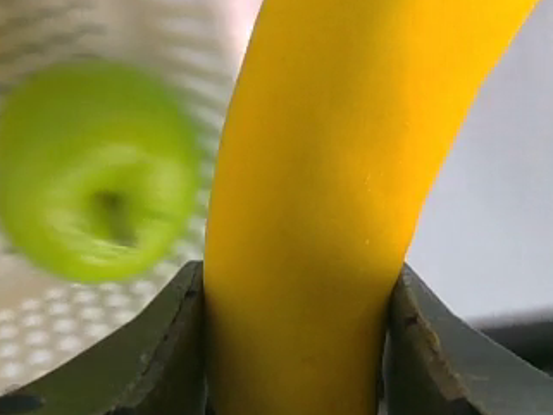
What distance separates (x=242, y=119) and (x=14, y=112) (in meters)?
0.151

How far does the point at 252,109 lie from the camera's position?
10.4 centimetres

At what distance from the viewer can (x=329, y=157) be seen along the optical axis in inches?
3.90

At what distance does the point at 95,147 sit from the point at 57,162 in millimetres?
13

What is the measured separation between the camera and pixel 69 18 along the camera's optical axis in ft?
0.887

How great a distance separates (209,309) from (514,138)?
27.3 cm

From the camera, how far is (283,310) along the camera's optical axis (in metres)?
0.109

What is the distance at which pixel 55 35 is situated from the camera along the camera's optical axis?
0.888 feet

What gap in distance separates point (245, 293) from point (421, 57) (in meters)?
0.047

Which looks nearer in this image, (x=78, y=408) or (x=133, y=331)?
(x=78, y=408)

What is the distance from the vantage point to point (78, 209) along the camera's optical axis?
22.0 centimetres

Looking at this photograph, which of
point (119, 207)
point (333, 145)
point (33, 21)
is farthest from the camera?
point (33, 21)

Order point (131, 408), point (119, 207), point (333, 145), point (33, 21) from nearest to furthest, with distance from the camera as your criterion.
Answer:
1. point (131, 408)
2. point (333, 145)
3. point (119, 207)
4. point (33, 21)

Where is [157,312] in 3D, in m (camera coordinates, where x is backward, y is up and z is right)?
(-0.113, -0.017, -0.020)

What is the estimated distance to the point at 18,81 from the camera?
0.271m

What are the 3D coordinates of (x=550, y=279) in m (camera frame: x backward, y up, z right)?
(-0.392, -0.042, 0.162)

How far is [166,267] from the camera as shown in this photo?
0.252m

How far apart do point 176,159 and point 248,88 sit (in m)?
0.124

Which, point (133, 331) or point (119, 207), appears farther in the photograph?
point (119, 207)

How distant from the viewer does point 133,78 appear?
227 mm

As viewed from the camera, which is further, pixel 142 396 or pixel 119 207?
pixel 119 207

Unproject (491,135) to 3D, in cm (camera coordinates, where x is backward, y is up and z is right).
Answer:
(-34.7, 3.8, 11.2)
